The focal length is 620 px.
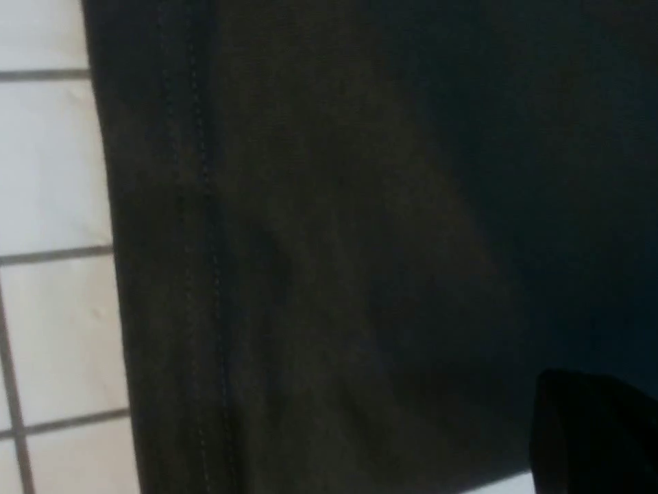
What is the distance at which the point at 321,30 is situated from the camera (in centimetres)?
14.1

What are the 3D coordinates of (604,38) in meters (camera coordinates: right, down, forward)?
(0.072, -0.054, 0.160)

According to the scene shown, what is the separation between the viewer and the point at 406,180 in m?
0.151

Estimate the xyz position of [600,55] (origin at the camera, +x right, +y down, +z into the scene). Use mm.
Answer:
(70, -50, 160)

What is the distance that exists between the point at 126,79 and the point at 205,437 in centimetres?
8.2

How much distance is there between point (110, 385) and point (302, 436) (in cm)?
4.7

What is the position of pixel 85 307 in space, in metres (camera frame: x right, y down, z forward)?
(-0.052, 0.013, 0.135)

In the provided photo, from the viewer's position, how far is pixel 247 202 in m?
0.143

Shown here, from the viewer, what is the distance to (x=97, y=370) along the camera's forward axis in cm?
13.8

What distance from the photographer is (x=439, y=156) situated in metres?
0.152

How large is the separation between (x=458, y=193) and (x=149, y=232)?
7.4cm

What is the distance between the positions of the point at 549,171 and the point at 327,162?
6.0 cm

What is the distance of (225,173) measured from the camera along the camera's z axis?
14.1 cm

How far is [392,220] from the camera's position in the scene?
0.151 m

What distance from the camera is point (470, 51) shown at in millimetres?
150

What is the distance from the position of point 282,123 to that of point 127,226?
0.041 m

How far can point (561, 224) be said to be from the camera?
164 millimetres
